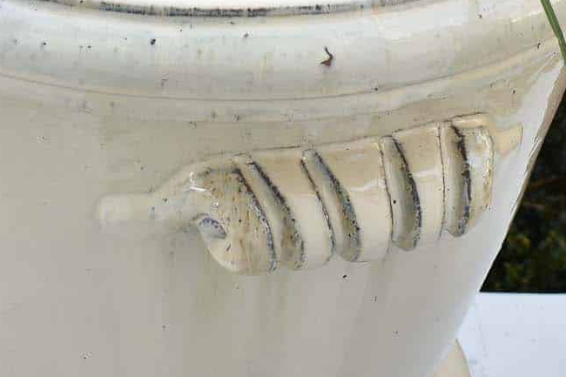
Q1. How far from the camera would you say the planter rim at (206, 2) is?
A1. ~146.0 cm

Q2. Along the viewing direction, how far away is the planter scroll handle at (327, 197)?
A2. ~148.0 cm

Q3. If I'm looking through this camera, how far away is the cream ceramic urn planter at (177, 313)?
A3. ~156.0 cm

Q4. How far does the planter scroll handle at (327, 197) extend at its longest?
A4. ~21.7 cm

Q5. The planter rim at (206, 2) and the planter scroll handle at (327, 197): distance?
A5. ~11.9 cm

